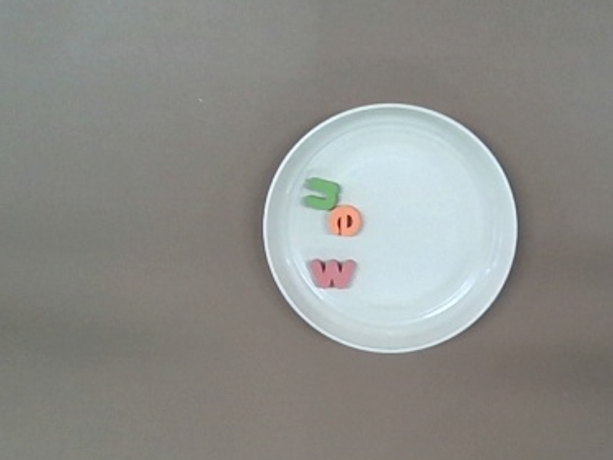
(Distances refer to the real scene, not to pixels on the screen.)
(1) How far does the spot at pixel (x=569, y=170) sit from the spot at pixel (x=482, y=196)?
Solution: 73 mm
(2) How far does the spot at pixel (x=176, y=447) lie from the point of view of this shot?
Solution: 592 mm
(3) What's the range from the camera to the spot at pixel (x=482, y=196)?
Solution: 494 mm
